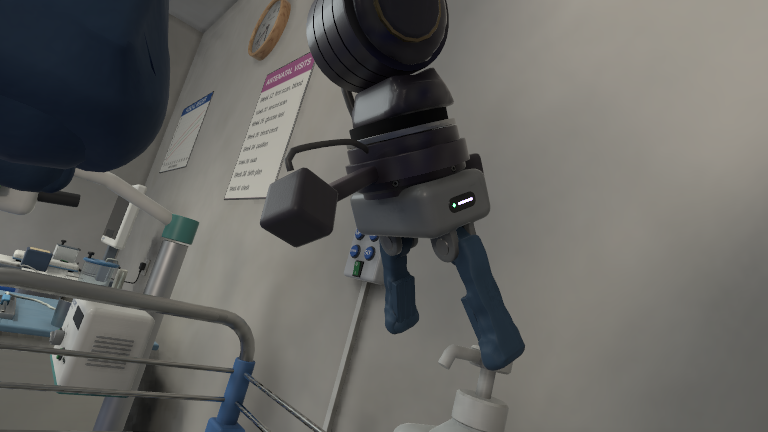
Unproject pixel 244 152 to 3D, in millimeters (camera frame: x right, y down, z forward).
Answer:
(-563, -256, 1753)

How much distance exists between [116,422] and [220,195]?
3.303 feet

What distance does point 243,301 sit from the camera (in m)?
1.330

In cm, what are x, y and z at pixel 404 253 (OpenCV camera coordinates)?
(1.3, 2.4, 27.6)

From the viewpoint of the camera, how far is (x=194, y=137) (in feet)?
8.075

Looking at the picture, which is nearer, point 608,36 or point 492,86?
point 608,36

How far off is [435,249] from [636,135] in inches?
19.67

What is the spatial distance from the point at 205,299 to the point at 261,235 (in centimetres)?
38.7

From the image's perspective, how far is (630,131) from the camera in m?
0.606

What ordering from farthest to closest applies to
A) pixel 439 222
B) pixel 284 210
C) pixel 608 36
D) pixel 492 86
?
pixel 492 86 → pixel 608 36 → pixel 439 222 → pixel 284 210

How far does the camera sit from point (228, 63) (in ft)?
8.053

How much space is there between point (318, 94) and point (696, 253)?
3.829 feet

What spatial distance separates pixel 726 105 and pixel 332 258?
78.7 cm

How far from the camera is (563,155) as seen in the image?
672mm

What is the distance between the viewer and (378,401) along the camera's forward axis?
0.789m

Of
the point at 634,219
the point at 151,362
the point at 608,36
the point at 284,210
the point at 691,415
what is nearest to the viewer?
the point at 284,210

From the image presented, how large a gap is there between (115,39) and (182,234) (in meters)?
1.124

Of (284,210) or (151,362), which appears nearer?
(284,210)

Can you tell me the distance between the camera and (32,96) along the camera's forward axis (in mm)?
27

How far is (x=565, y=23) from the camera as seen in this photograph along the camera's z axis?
754 millimetres

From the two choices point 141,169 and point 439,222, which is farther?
point 141,169

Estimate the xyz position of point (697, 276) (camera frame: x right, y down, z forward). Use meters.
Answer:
(0.356, 0.069, 0.493)

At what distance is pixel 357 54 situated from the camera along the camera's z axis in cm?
21.3
